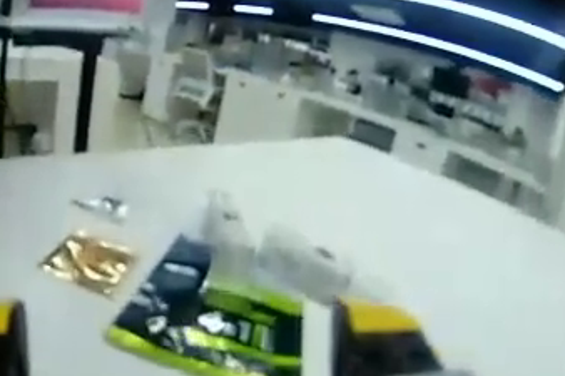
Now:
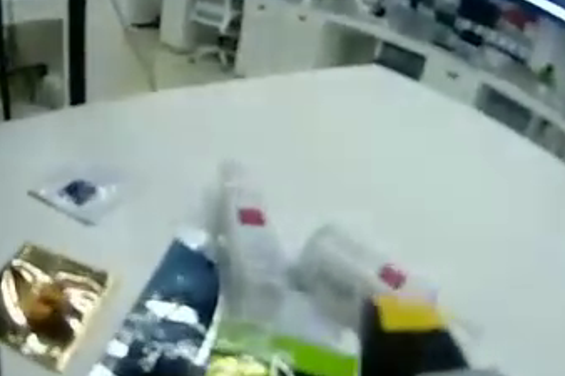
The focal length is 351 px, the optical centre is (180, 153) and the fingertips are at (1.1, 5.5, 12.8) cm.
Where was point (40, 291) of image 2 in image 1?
[88, 256]
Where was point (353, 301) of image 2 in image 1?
[302, 270]
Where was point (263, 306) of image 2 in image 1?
[241, 266]
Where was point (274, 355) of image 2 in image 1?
[250, 295]
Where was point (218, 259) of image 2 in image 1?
[209, 246]
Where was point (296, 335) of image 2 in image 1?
[265, 288]
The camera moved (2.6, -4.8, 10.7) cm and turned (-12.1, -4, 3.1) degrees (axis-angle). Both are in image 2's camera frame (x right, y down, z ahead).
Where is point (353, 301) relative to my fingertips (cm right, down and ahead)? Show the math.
Match in image 1: (302, 270)
Lens distortion: too large to triangulate
Depth: about 16.1 cm
Right of the camera: about 9.4 cm
Down from the camera: about 8.0 cm
From the fingertips = (right, down, depth) - fingertips = (9.4, 8.0, 16.1) - (1.1, 5.5, 12.8) = (8.3, 2.5, 3.3) cm
If I closed now, would that point be between the fingertips? no
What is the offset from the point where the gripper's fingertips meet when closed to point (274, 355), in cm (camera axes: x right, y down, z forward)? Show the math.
Match in image 1: (250, 295)
Lens distortion: too large to triangulate
Depth: about 14.3 cm
Right of the camera: about 4.5 cm
Down from the camera: about 9.6 cm
From the fingertips = (right, down, depth) - fingertips = (4.5, 9.6, 14.3) - (1.1, 5.5, 12.8) = (3.4, 4.1, 1.5) cm
If I closed now, would that point be between the fingertips? no
